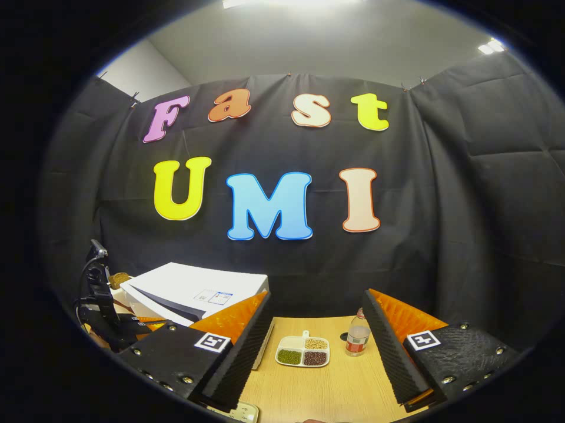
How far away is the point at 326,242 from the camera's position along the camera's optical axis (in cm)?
69.4

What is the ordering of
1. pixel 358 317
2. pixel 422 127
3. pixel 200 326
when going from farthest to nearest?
pixel 422 127
pixel 358 317
pixel 200 326

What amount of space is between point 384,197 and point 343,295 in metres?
0.50

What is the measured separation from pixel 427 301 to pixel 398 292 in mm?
167

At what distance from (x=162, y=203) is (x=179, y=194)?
0.11 metres

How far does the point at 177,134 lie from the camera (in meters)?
0.74

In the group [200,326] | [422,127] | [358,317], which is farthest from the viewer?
[422,127]

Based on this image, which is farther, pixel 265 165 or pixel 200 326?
pixel 265 165

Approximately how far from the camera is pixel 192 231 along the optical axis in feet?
2.41

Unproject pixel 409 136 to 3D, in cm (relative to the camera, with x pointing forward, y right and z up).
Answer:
(65.5, 56.8, 41.1)

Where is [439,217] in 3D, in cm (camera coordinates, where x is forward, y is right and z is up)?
(53.9, 59.9, -2.4)

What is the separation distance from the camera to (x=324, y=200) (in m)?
0.70

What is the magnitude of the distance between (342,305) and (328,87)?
1.17 metres

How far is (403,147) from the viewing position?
0.67 metres

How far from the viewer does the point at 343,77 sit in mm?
727

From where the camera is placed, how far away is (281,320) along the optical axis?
603mm

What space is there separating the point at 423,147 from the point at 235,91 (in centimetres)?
95.9

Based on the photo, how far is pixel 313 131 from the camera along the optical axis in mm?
718

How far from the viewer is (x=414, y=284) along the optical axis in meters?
0.62

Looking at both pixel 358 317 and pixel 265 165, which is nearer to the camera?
pixel 358 317

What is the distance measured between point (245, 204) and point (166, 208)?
38.4cm

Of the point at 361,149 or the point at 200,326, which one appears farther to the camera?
the point at 361,149

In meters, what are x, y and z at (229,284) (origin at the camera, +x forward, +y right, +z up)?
(0.492, -0.162, -0.233)
